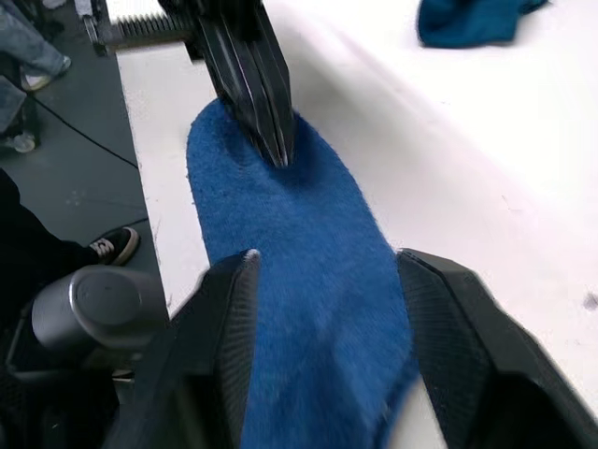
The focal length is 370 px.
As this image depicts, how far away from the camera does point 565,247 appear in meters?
0.15

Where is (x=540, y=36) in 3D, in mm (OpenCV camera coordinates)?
(154, -119, 230)

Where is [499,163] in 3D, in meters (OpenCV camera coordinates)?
(0.099, -0.030, 0.181)

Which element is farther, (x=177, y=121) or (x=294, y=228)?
(x=177, y=121)

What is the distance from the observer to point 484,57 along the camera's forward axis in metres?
0.23

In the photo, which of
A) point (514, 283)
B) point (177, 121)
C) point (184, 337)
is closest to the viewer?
point (184, 337)

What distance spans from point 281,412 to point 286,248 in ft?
0.22

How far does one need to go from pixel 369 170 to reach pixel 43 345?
0.940 ft

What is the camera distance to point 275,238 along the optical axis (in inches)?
6.52

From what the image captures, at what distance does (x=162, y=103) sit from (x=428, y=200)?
0.628 ft

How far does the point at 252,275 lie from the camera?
3.63 inches

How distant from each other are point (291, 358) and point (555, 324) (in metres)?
0.10

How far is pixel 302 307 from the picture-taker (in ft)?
0.48

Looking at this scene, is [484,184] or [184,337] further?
[484,184]

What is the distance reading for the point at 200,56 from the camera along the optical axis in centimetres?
17.9

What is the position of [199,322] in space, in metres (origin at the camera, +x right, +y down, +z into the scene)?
(-0.018, 0.018, 0.065)

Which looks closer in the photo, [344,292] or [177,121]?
[344,292]

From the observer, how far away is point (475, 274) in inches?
3.00

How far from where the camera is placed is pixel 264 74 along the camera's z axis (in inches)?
6.01

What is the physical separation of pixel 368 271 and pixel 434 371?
7.9 cm

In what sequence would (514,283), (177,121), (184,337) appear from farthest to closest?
(177,121) → (514,283) → (184,337)

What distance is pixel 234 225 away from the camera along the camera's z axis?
6.63 inches

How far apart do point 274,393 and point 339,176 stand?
107 mm
